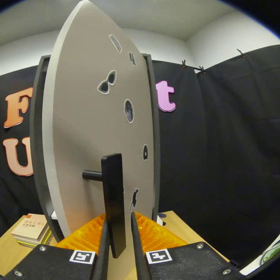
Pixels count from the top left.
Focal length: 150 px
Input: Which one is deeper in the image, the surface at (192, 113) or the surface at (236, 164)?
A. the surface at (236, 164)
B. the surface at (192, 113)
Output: B
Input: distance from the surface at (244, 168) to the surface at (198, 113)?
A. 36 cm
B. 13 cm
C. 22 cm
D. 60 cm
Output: D
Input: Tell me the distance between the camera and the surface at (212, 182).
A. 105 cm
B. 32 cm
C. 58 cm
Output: A
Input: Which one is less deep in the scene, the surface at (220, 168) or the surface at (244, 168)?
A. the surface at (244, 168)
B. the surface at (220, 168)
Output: A
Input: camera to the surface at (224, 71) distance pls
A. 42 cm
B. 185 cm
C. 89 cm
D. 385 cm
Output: C
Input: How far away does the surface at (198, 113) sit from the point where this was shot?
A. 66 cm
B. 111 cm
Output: B
